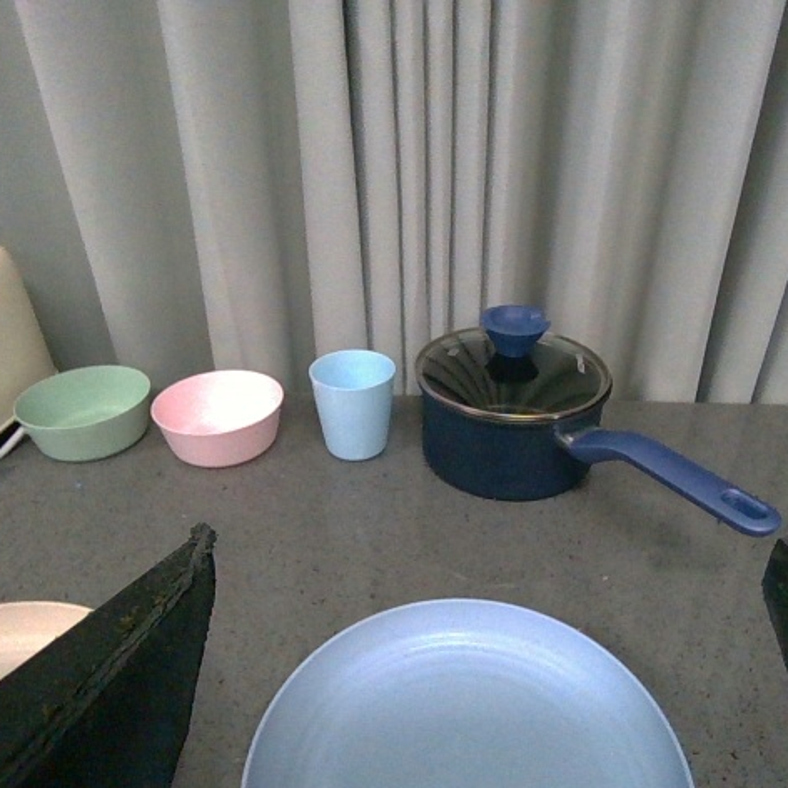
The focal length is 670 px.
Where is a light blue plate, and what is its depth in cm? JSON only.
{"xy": [473, 712], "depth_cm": 37.5}
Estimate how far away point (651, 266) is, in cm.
66.9
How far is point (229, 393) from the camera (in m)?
0.652
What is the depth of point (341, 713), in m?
0.366
